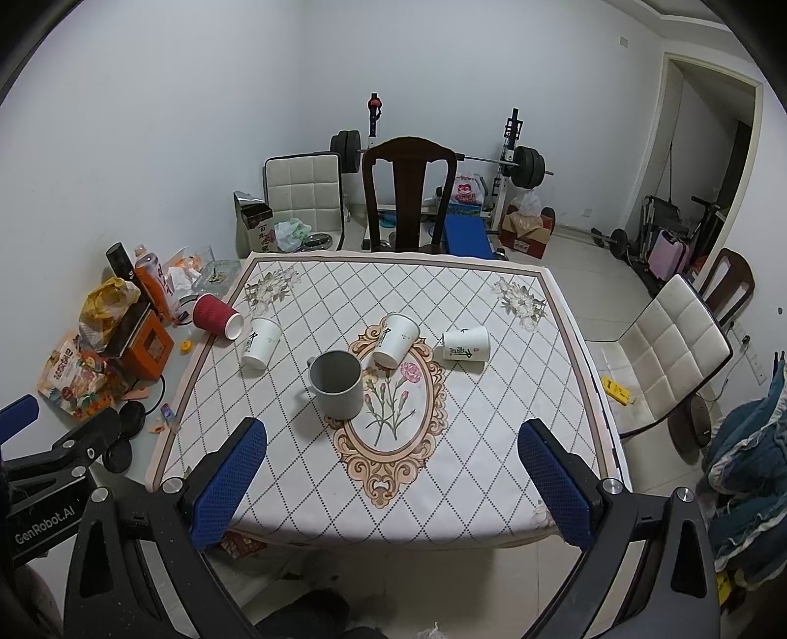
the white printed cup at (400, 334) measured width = 6.3 centimetres
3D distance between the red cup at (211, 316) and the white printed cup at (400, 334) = 41.8 centimetres
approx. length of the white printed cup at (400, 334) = 10.6 centimetres
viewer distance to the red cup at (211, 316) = 59.2 centimetres
